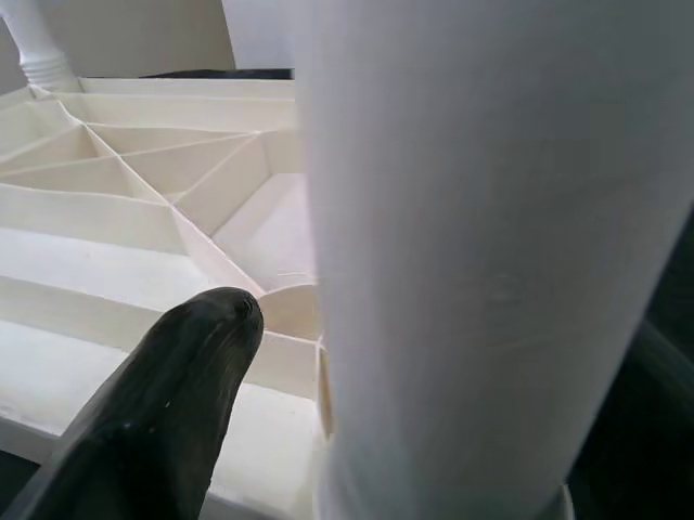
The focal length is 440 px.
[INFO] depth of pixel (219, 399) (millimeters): 71
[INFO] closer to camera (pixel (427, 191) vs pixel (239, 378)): pixel (427, 191)
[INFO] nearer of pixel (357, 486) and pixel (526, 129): pixel (526, 129)
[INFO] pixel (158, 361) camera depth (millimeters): 63
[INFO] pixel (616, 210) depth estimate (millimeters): 43
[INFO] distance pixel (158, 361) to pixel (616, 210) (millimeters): 60
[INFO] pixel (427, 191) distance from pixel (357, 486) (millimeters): 45
